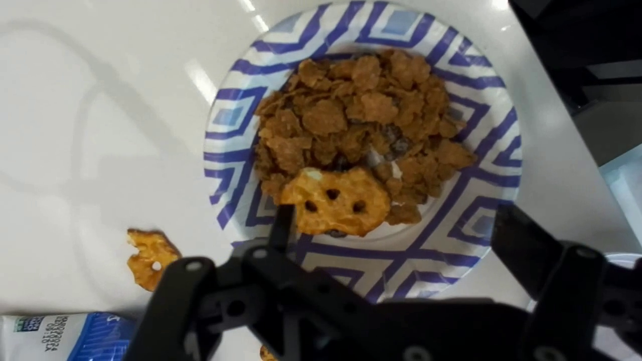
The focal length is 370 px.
nearer of pixel (287,211) and pixel (145,66):
pixel (287,211)
pixel (494,292) distance to camera:
21.9 cm
closer to viewer pixel (540,132) vs pixel (247,70):
pixel (247,70)
pixel (408,224) distance from viewpoint:
20.7 cm
distance from camera to pixel (151,154):
21.0 cm
